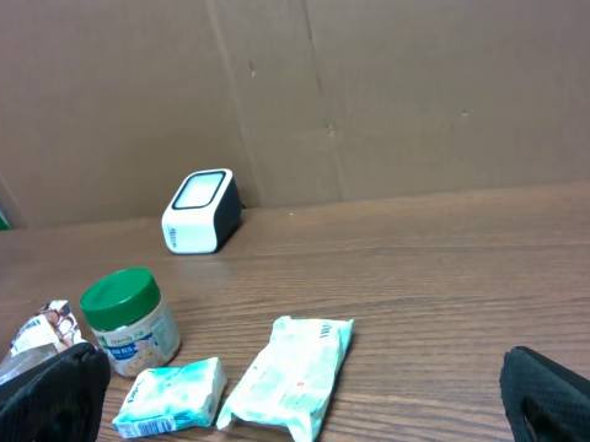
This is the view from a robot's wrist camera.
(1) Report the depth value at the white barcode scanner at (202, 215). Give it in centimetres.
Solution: 56.4 centimetres
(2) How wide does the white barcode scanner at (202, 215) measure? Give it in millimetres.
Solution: 112 millimetres
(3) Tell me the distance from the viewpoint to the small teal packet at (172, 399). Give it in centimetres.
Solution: 30.0 centimetres
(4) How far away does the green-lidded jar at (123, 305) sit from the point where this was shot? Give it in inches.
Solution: 13.5 inches
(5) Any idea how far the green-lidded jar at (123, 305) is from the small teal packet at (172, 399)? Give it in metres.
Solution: 0.095 metres
